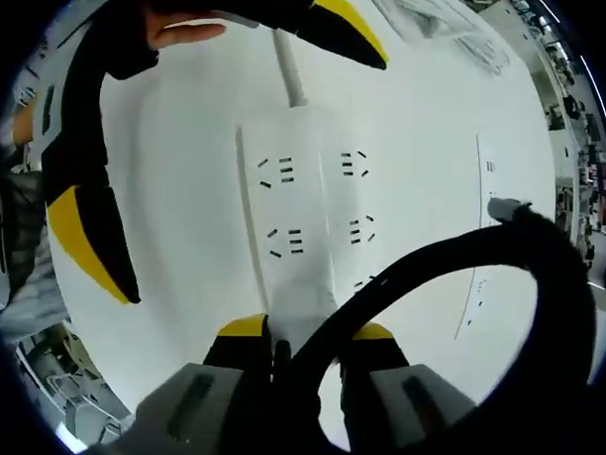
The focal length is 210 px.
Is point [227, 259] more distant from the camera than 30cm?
no
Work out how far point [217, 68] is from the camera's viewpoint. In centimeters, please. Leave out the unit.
13.5
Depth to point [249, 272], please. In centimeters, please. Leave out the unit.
16.8
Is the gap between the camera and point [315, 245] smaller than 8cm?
no
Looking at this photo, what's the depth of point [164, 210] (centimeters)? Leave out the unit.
14.8
